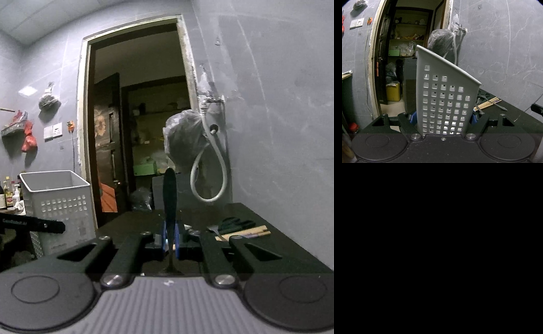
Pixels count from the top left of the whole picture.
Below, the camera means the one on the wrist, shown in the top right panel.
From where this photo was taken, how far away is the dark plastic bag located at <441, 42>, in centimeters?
68.4 cm
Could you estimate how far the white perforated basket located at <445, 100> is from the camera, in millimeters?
98 mm
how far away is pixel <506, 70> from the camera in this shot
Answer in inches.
16.8 in
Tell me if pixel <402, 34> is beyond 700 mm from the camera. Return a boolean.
true
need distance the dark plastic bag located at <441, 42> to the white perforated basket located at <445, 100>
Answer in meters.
0.691 m
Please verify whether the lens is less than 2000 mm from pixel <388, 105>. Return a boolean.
true
